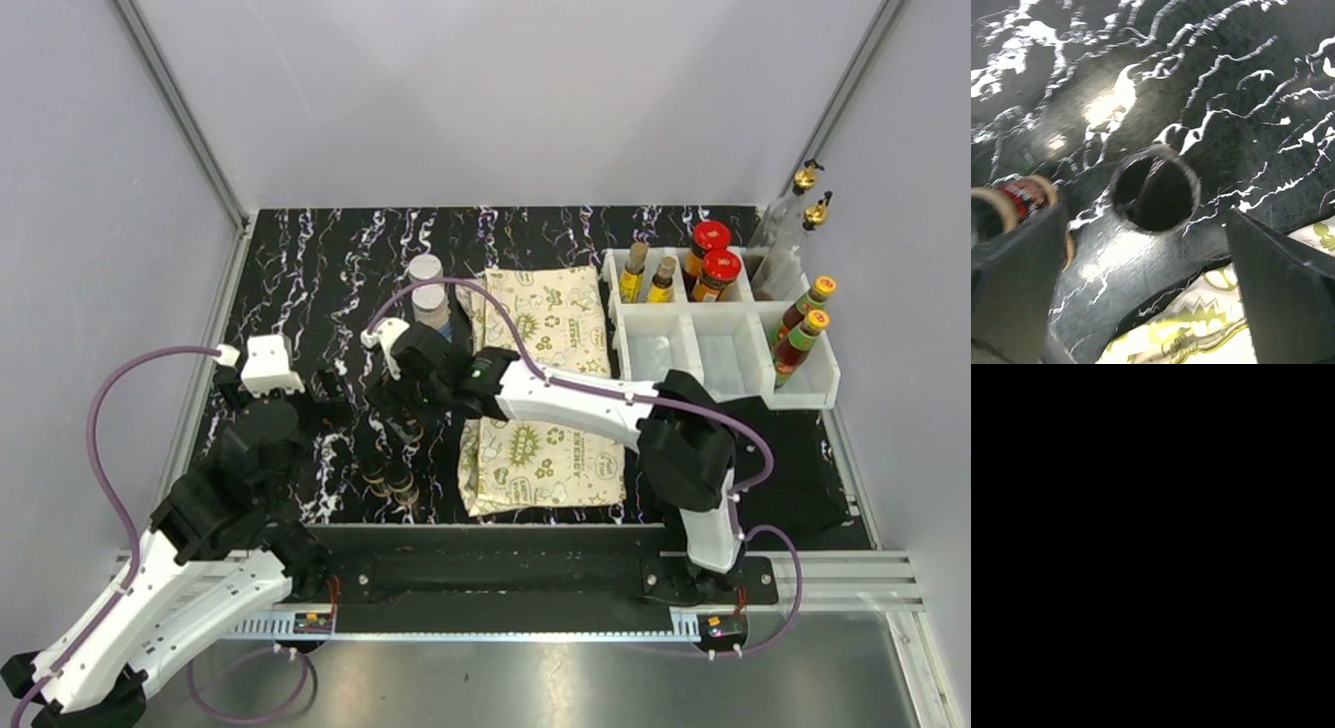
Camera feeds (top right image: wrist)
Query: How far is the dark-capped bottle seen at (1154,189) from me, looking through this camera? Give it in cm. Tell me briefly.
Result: Close to 13.9 cm.
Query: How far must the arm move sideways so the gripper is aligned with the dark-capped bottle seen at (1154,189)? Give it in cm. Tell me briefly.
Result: 0.5 cm to the right, more or less.
